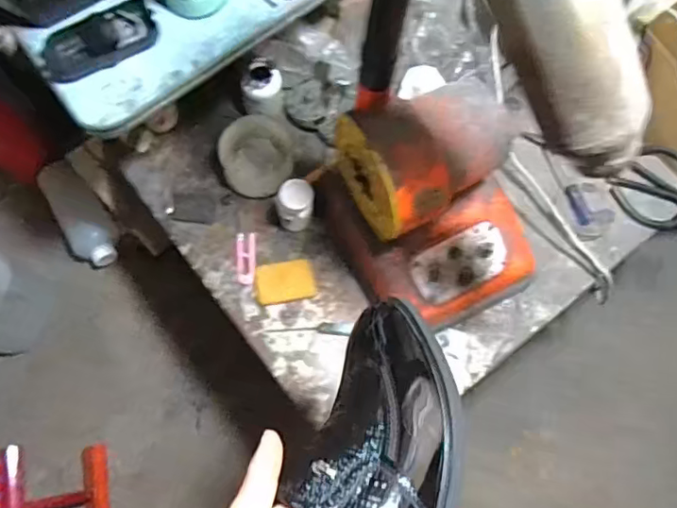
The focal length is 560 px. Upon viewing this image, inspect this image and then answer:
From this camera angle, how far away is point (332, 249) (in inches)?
28.17

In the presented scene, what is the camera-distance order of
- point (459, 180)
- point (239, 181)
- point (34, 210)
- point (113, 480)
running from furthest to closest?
point (34, 210) > point (113, 480) > point (239, 181) > point (459, 180)

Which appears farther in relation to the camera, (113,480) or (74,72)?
(113,480)

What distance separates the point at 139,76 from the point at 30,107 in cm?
53.0

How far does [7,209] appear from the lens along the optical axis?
111.8 cm

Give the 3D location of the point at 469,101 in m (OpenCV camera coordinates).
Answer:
(0.123, -0.144, 0.539)

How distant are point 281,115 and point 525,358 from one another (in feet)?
2.028

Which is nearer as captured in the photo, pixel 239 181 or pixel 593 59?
pixel 593 59

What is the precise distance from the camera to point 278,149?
2.412 feet

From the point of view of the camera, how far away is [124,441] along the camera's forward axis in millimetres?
1000

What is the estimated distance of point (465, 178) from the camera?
0.554m

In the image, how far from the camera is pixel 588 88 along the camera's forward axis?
0.318 meters

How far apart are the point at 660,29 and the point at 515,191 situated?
0.886ft

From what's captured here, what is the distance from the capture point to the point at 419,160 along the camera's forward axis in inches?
20.70

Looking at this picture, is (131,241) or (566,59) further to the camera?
(131,241)

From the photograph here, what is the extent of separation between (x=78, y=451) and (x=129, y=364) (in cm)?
17.3

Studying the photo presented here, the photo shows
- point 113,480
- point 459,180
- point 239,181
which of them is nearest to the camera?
point 459,180

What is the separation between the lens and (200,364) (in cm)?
104.4

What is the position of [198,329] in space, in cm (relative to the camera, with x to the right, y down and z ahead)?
(-26.6, 14.2, 105.5)

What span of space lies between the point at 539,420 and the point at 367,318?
2.365ft

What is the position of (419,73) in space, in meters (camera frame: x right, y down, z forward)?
(0.106, -0.237, 0.745)

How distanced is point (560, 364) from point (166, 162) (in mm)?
752

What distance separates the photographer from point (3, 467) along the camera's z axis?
69.7 cm
